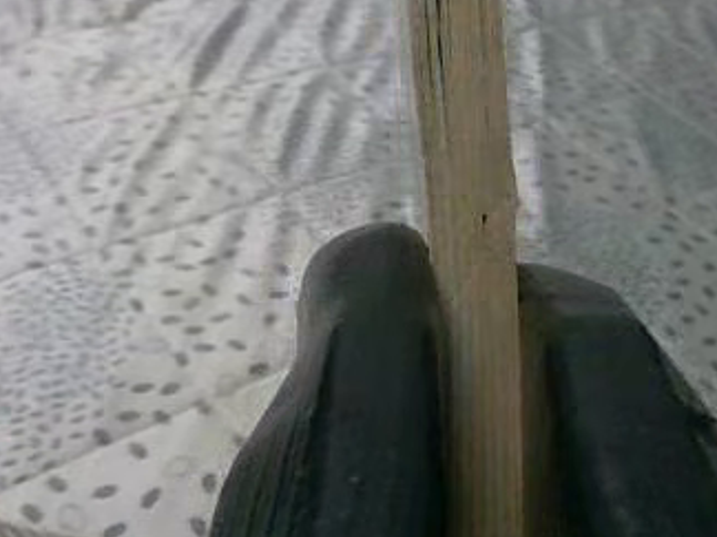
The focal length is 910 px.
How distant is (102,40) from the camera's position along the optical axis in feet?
1.79

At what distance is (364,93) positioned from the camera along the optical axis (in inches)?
21.33

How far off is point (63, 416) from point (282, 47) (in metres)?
0.30

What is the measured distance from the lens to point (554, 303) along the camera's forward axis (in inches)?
2.92

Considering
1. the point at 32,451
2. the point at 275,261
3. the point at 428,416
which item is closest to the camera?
the point at 428,416

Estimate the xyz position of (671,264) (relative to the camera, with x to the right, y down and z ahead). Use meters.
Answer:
(0.165, -0.002, 0.464)

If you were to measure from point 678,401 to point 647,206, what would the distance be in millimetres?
460

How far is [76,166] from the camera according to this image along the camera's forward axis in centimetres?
45.1

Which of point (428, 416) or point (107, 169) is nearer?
point (428, 416)

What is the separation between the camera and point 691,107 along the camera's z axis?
1.964 feet

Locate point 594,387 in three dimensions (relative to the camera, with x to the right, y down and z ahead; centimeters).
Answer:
(1.7, 0.9, 6.5)

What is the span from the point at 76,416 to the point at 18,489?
0.03 meters

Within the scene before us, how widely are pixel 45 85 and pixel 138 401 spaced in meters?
0.23

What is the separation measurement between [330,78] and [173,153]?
0.409 ft

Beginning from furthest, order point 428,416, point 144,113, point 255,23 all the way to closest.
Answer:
1. point 255,23
2. point 144,113
3. point 428,416

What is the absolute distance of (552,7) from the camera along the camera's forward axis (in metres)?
0.68

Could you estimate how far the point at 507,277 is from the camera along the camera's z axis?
7.6 cm

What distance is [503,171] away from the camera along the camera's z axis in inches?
3.15

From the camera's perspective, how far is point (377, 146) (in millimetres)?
501

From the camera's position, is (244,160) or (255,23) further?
(255,23)

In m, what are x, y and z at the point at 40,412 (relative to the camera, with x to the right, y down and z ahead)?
(-0.117, 0.053, 0.344)

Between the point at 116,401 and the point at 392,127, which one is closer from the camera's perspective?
the point at 116,401
